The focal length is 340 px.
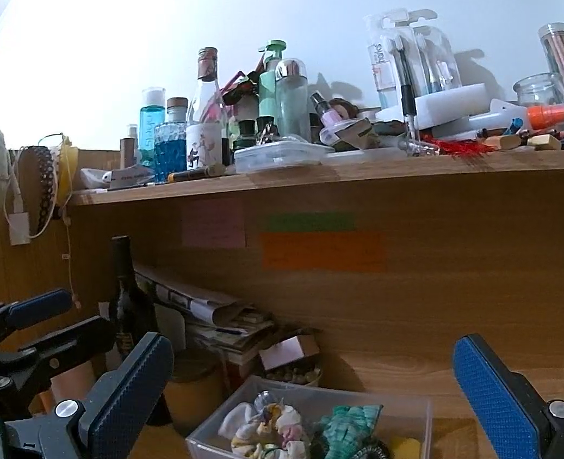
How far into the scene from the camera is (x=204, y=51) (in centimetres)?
36.6

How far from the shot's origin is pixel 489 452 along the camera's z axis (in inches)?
11.56

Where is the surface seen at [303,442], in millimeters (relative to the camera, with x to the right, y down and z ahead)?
(19, 230, 312)

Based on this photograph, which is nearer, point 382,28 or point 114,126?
point 382,28

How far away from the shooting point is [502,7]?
346 millimetres

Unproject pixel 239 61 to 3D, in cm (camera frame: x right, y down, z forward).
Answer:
(-8.3, -30.5, 55.3)

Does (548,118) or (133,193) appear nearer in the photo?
(548,118)

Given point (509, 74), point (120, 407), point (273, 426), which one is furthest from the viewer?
point (509, 74)

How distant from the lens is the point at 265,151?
27.4 centimetres

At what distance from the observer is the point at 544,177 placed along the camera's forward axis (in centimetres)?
34.9

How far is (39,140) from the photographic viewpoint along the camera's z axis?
1.391 ft

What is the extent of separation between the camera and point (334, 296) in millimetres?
513

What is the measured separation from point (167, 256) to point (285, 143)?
47.7 centimetres

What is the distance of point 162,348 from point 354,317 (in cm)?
43.8

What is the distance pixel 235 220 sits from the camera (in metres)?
0.578

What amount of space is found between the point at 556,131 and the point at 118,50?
908 millimetres

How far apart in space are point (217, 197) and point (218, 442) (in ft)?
1.311

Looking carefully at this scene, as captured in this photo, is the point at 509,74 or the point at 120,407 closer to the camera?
the point at 120,407

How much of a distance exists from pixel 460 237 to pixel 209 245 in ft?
1.395

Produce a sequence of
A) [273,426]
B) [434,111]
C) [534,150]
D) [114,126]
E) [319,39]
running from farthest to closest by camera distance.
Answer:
[114,126]
[319,39]
[273,426]
[434,111]
[534,150]

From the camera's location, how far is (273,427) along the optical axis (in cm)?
32.8

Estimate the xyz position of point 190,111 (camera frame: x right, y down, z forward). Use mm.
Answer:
(-113, -144, 384)

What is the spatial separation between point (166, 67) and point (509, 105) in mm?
641
